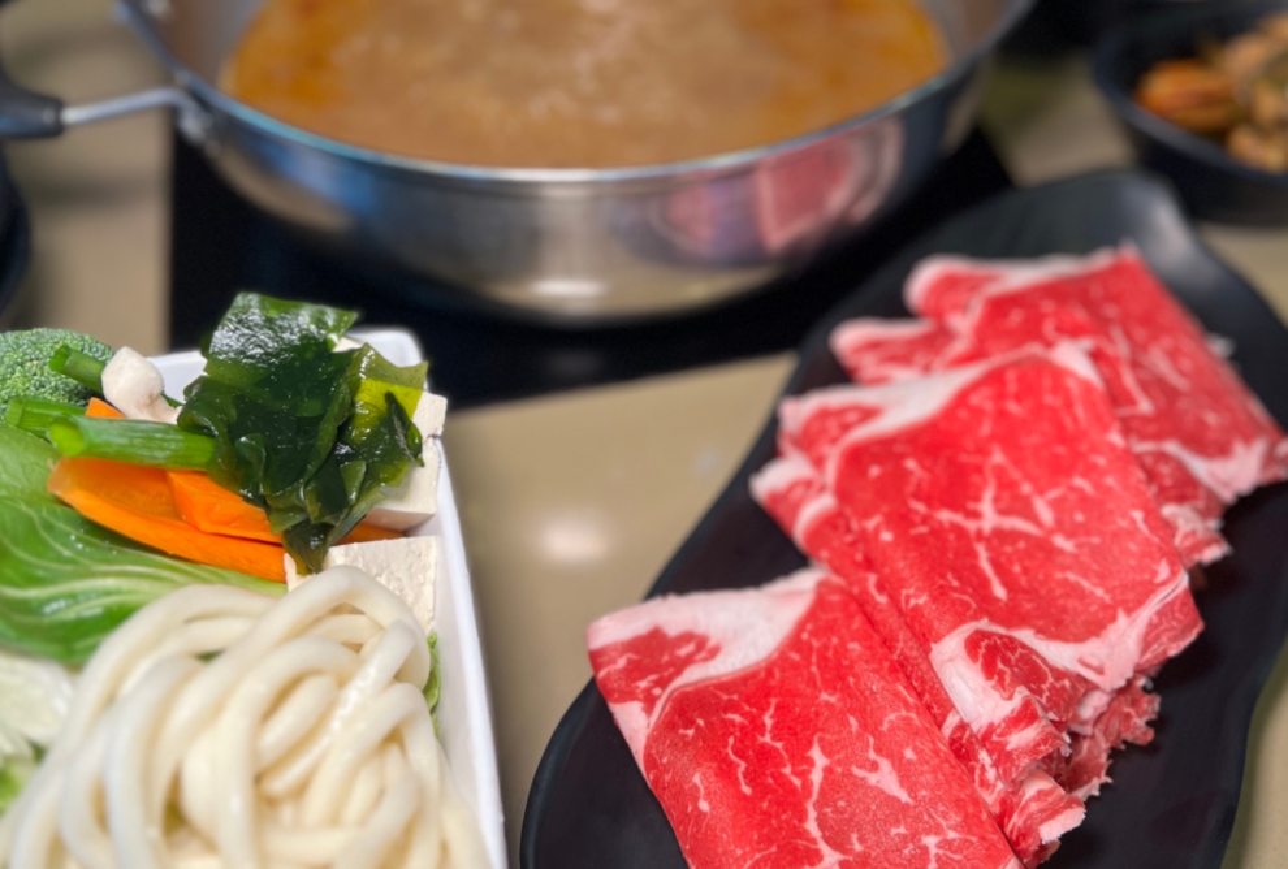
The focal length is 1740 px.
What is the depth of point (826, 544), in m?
0.48
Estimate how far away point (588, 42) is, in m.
0.61
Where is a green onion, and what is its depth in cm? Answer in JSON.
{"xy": [133, 442], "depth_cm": 38.5}
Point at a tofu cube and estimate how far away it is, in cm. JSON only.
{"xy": [397, 569], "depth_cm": 40.7}
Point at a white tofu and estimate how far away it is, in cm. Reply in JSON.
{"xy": [418, 478], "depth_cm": 41.2}
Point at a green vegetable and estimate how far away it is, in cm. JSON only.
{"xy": [303, 420], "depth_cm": 40.3}
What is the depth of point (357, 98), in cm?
58.7
